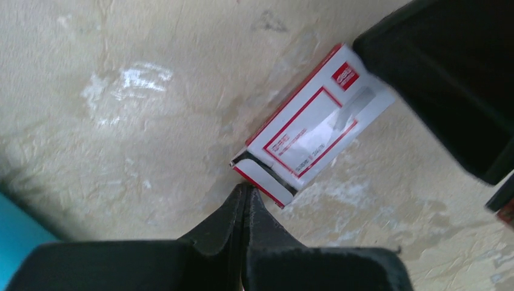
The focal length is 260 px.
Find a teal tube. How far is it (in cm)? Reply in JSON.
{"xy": [23, 234], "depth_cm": 13.0}
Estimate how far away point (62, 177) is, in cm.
14.0
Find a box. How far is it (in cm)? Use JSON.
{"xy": [341, 97], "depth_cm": 12.7}
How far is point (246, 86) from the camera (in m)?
0.133
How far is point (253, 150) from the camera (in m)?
0.134
